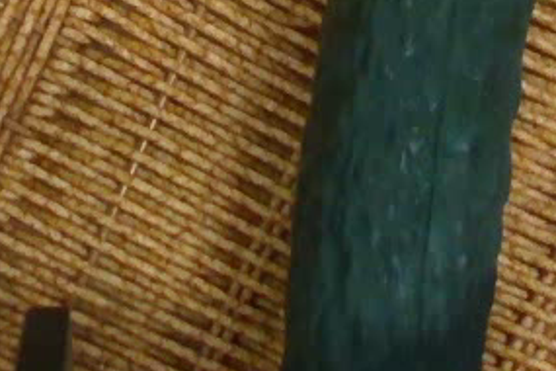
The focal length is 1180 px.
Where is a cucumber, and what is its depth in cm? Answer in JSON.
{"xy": [404, 161], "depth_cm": 21.2}
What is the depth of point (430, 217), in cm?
21.1
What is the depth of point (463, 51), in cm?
21.5
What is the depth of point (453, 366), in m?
0.21
